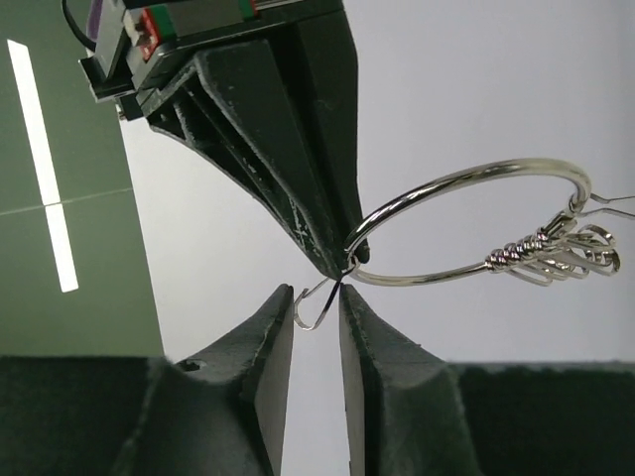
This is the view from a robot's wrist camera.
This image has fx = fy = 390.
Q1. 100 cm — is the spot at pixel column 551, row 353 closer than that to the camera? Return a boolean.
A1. True

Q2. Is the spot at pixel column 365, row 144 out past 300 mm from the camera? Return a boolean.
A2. True

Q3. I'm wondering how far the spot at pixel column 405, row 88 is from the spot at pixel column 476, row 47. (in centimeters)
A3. 12.6 cm

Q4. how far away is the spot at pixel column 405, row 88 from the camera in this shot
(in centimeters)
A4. 66.1 cm

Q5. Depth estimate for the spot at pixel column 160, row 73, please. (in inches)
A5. 4.7 in

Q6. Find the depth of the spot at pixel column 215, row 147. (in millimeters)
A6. 152 mm

